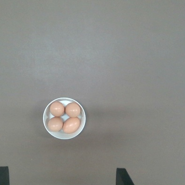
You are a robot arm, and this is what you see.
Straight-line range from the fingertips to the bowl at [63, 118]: 37.7 cm.
